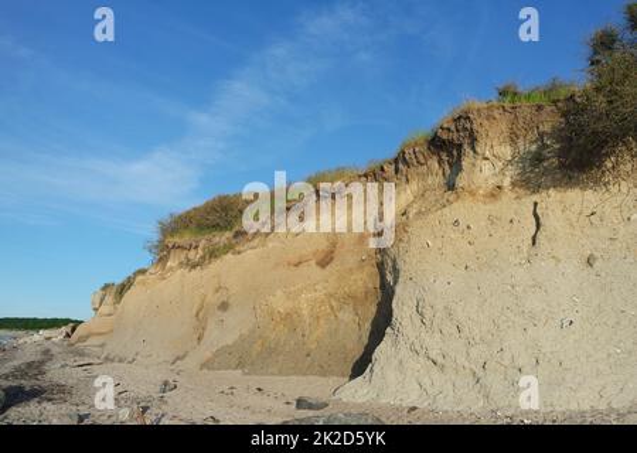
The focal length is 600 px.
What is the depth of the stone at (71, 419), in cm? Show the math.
Edge pixels: (59, 419), (82, 420)
Physical size ~ 35.3 cm
Apparent size = sqrt((82 - 59)**2 + (420 - 419)**2) = 23 px
Depth = focal length * physical size / apparent size = 600 * 35.3 / 23 = 920.9 cm
